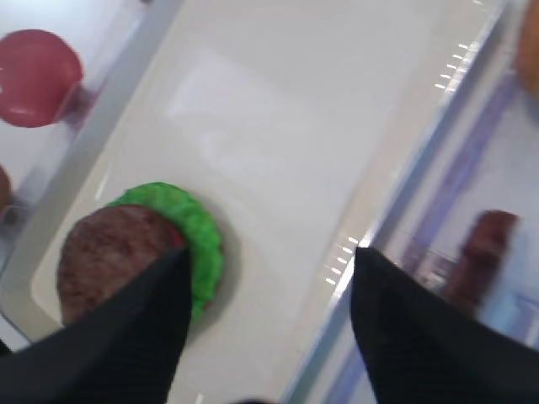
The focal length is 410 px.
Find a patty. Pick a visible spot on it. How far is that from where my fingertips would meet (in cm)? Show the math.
Where the fingertips would meet: at (270, 273), depth ≈ 12.2 cm
Patty: at (111, 244), depth ≈ 26.0 cm
Ahead = object depth − fingertip depth = 26.0 − 12.2 = 13.8 cm
Right of the fingertips ≈ -10.0 cm
Down from the fingertips ≈ 1.0 cm
Total distance = √(ahead² + right² + down²) = √(13.8² + (-10.0)² + 1.0²) = 17.1 cm
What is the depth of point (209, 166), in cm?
30.9
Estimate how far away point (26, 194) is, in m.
0.369
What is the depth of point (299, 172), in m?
0.282
